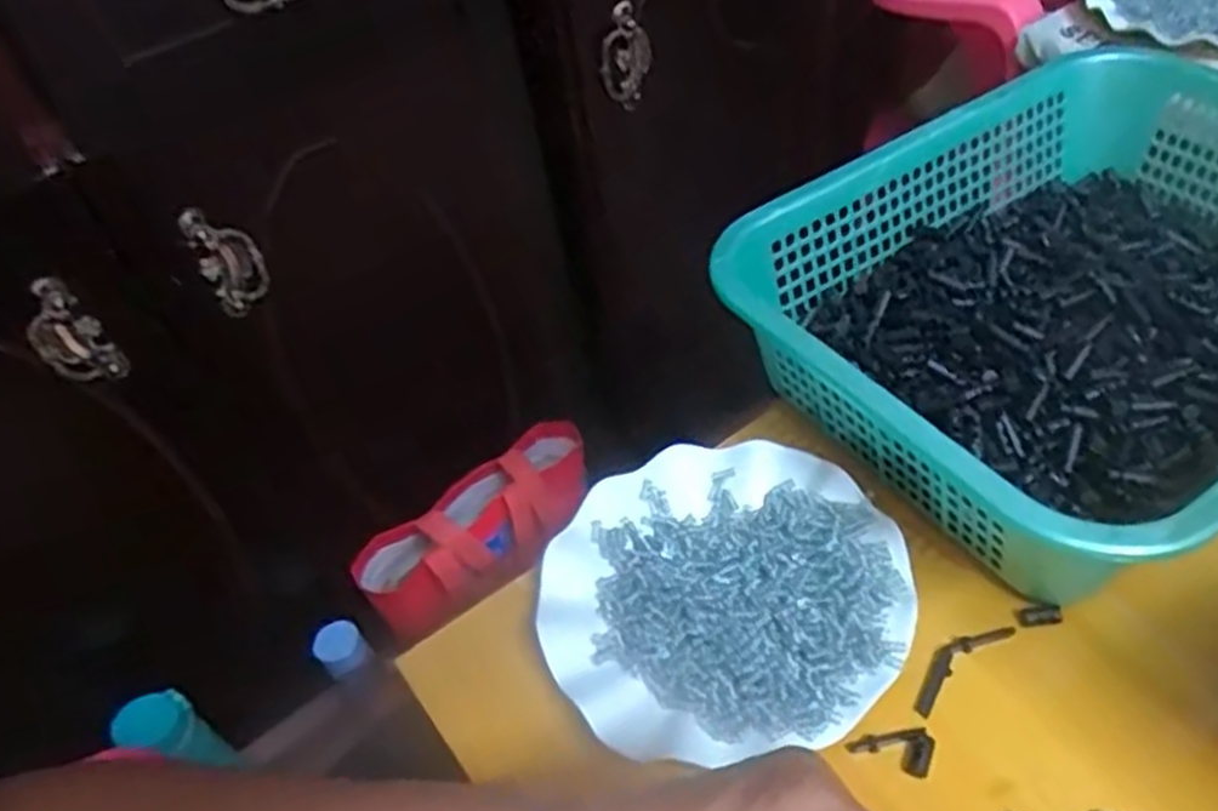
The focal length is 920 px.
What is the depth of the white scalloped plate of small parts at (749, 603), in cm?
46.9
